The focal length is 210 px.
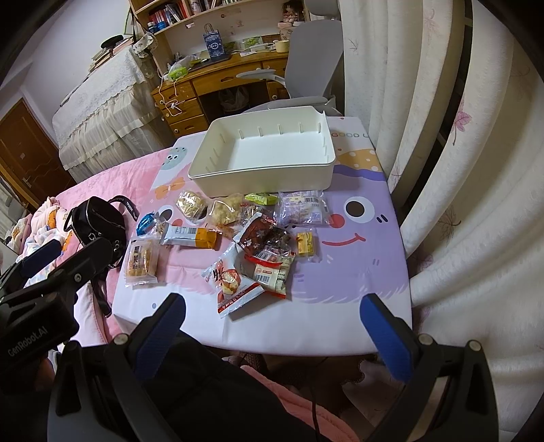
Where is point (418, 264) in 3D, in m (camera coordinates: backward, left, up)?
(-0.400, -0.343, -0.072)

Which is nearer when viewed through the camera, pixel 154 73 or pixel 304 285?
pixel 304 285

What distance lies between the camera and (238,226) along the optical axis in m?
0.426

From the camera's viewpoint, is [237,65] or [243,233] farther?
[237,65]

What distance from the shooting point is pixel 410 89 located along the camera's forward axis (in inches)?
9.99

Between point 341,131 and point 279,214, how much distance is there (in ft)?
1.152

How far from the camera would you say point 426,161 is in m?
0.350

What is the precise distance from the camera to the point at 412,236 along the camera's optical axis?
32.4 cm

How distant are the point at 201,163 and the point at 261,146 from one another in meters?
0.180

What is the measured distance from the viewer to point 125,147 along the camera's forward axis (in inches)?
53.24

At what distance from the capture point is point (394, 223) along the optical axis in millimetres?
371

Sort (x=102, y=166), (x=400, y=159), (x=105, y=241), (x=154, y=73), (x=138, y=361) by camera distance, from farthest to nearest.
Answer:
(x=102, y=166)
(x=154, y=73)
(x=400, y=159)
(x=105, y=241)
(x=138, y=361)

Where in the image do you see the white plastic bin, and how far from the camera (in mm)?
(265, 153), 529 mm

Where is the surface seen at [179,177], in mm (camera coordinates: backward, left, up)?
(-557, 276, 167)

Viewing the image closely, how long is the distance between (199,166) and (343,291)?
414 mm

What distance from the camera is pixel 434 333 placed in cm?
27.7

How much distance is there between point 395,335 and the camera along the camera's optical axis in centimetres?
7.1

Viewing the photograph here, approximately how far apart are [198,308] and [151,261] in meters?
0.152
